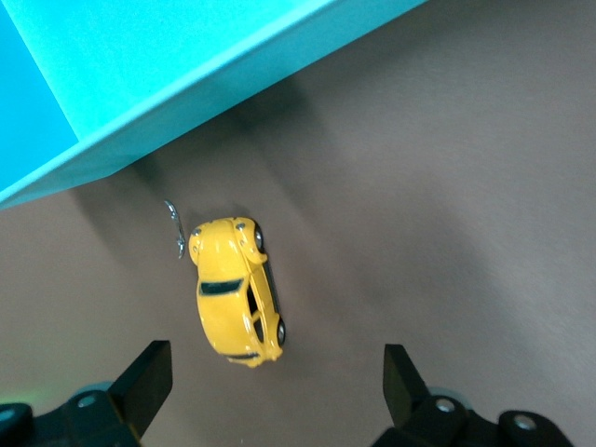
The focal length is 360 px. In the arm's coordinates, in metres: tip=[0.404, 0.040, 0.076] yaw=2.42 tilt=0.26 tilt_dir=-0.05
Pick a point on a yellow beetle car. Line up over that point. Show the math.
Yellow beetle car: pixel (237, 297)
Spot straight below the gripper: (311, 287)
Offset right in the image ≈ -0.039 m
Offset up in the image ≈ 0.005 m, after correcting for the viewing angle (in raw pixels, the point is below the landing spot)
Image right, in the arm's axes = (cos(yaw), sin(yaw)) = (cos(2.42), sin(2.42)) = (-0.751, 0.661)
Image up, in the arm's axes = (-sin(yaw), cos(yaw)) = (-0.661, -0.751)
Move = offset right × image right + offset up × image up = -0.039 × (-0.751, 0.661) + 0.005 × (-0.661, -0.751) = (0.026, -0.030) m
Target = tip + move = (0.404, 0.040) + (0.026, -0.030) = (0.430, 0.010) m
Distance to move = √(0.026² + (-0.030)²) = 0.040 m
Lined up already (within 0.02 m)? 0.040 ≥ 0.02, so no
